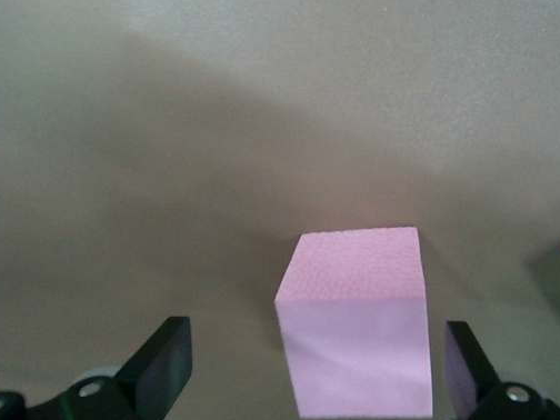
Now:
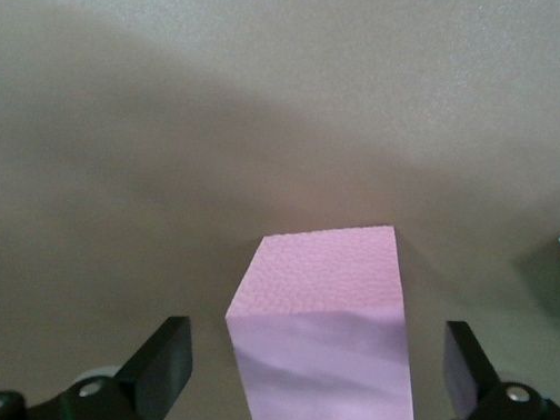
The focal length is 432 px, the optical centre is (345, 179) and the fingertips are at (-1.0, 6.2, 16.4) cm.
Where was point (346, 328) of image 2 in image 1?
[376, 314]
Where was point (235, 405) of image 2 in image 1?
[280, 377]
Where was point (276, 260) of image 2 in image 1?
[314, 255]
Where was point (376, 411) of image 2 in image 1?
[400, 387]
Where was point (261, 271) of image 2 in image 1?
[302, 264]
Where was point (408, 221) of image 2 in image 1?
[430, 223]
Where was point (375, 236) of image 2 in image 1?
[400, 235]
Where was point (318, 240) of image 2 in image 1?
[350, 238]
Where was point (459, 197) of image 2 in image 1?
[476, 202]
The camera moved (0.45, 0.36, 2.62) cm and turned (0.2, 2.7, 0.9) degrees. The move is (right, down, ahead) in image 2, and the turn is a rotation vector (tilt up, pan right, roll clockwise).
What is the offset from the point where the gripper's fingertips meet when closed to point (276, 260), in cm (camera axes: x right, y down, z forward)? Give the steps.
Same point in image 1: (314, 255)
Lens distortion: small
With the camera's turn undone = (314, 255) rotated by (-0.2, -2.7, -0.9) degrees = (295, 258)
Shift in x = 295 - 276 = 19 px
Pixels from centre = 295 - 345 = -50 px
Depth = (focal length * move right - pixels from centre * move ahead) / shift = (432 * 0.45 - (-50) * 2.62) / 19 = (194.4 - (-131)) / 19 = 325.4 / 19 = 17.1 cm
Right of the camera = (x - centre x) * depth / focal length = (276 - 345) * 17.1 / 432 = -2.7 cm
Down from the camera = (y - centre y) * depth / focal length = (260 - 179) * 17.1 / 432 = 3.2 cm
Offset = (right, down, depth) - fingertips = (-2.7, 3.2, 17.1) - (-1.0, 6.2, 16.4) = (-1.7, -3.0, 0.7) cm
Between the fingers? no
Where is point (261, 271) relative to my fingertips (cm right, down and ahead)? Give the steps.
Same point in image 1: (302, 264)
Lens distortion: small
With the camera's turn undone = (302, 264) rotated by (-0.2, -2.7, -0.9) degrees = (283, 267)
Shift in x = 283 - 261 = 22 px
Pixels from centre = 283 - 345 = -62 px
Depth = (focal length * move right - pixels from centre * move ahead) / shift = (432 * 0.45 - (-62) * 2.62) / 22 = (194.4 - (-162.44)) / 22 = 356.84 / 22 = 16.2 cm
Right of the camera = (x - centre x) * depth / focal length = (261 - 345) * 16.2 / 432 = -3.1 cm
Down from the camera = (y - centre y) * depth / focal length = (271 - 179) * 16.2 / 432 = 3.4 cm
Offset = (right, down, depth) - fingertips = (-3.1, 3.4, 16.2) - (-1.0, 6.2, 16.4) = (-2.1, -2.8, -0.2) cm
Between the fingers? no
